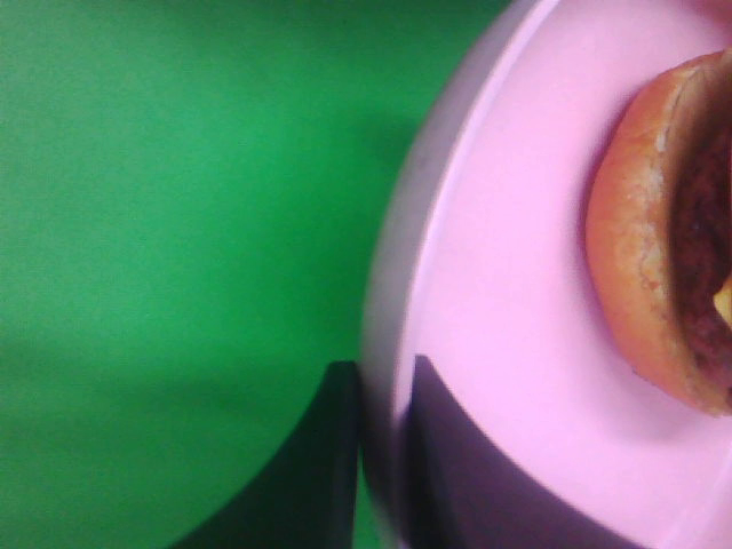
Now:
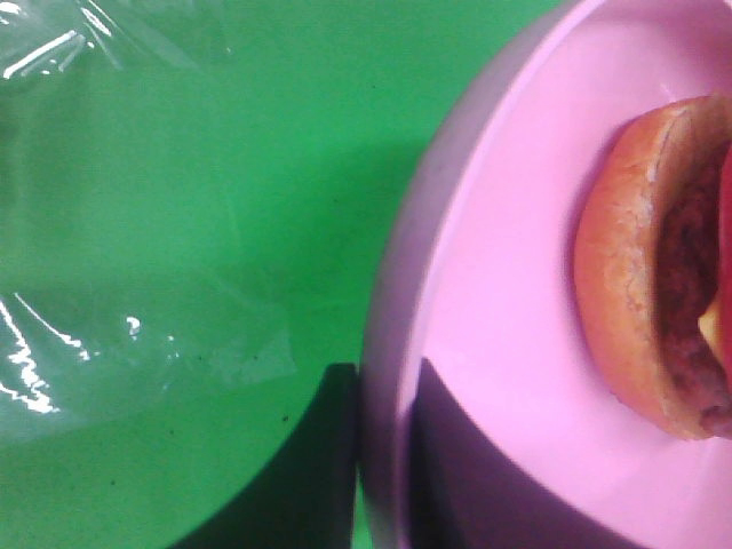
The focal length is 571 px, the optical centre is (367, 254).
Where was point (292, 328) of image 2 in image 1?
out of view
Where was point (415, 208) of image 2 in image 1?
moved
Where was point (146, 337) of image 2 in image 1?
out of view
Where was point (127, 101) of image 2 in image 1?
out of view
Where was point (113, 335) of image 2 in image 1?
out of view
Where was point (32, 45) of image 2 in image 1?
out of view
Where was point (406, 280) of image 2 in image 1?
moved
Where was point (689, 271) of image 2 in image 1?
moved
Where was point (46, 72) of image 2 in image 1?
out of view
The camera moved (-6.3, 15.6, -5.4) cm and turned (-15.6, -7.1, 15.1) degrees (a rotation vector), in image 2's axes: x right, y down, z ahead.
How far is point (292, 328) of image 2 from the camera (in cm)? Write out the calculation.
Match in image 1: out of view, so can't triangulate
Depth ~ 27.9 cm
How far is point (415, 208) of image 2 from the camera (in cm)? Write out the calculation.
Match in image 1: it moved, so can't triangulate
Depth ~ 11.0 cm
